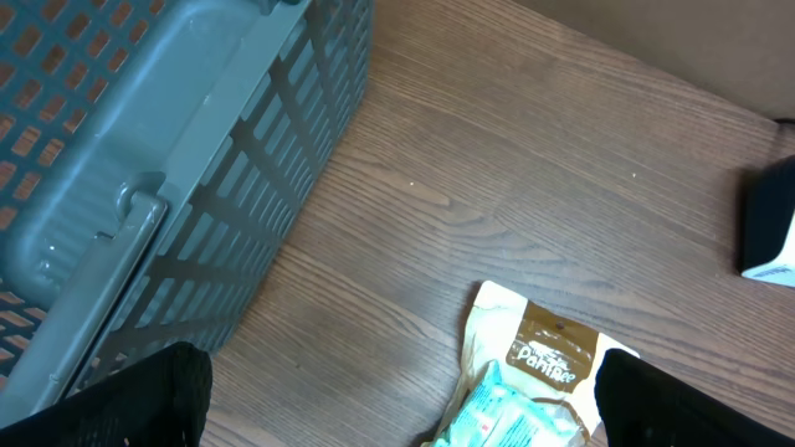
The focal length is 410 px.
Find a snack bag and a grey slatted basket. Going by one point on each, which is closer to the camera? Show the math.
Snack bag: at (534, 353), depth ≈ 35.1 cm
Grey slatted basket: at (180, 101), depth ≈ 42.0 cm
Compare the depths: 35.1 < 42.0
Answer: snack bag
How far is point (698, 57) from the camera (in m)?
0.428
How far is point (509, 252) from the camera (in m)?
0.413
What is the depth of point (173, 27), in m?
0.430
